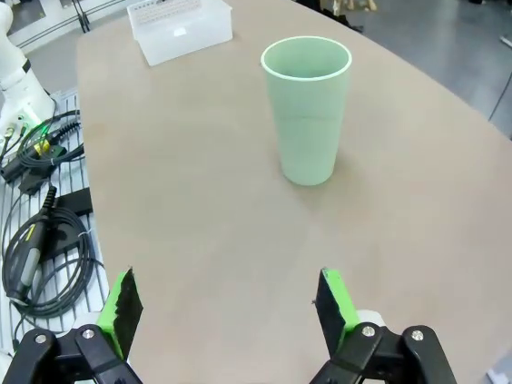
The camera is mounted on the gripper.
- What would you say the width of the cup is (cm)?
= 7.4
